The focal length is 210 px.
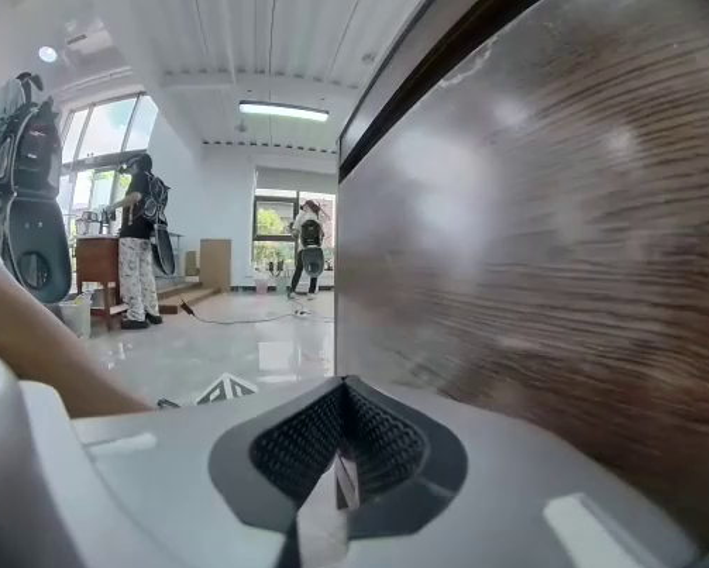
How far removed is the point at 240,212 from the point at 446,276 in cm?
455.1

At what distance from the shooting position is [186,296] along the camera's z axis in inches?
93.22

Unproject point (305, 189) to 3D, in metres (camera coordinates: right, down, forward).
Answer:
(-1.052, -2.025, 4.264)

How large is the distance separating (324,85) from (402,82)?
10.181 feet

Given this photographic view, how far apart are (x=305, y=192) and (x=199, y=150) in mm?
2366

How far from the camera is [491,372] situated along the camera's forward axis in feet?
0.307

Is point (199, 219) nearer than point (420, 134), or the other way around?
point (420, 134)

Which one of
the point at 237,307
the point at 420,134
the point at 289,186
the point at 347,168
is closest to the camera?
the point at 420,134

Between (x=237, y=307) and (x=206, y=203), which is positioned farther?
(x=206, y=203)

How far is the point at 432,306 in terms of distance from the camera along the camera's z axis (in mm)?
135

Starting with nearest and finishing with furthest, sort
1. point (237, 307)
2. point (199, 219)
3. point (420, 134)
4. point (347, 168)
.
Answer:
point (420, 134)
point (347, 168)
point (237, 307)
point (199, 219)

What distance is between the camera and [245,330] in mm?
1660

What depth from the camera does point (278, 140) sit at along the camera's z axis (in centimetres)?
348.7

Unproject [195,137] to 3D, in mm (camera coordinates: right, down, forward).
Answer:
(-2887, -2641, 2805)

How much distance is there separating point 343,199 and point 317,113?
297.3 centimetres

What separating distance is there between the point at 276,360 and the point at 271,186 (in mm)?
3983

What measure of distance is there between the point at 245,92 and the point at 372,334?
3.314m

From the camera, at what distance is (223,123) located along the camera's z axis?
2699 millimetres

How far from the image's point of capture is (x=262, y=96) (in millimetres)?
2143

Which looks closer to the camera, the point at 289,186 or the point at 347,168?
the point at 347,168

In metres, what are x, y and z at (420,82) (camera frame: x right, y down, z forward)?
(0.052, -0.151, 0.119)

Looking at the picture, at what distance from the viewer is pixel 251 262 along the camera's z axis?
13.088 ft

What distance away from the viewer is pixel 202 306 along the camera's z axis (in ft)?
7.691
